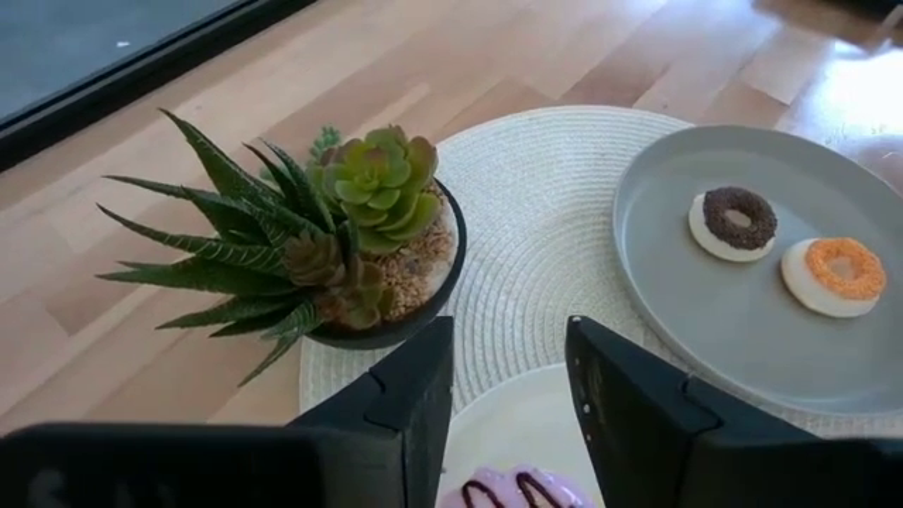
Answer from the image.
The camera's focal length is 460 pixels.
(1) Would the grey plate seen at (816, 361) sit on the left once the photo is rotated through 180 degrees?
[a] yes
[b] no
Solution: a
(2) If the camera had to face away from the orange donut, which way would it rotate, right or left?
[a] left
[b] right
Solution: a
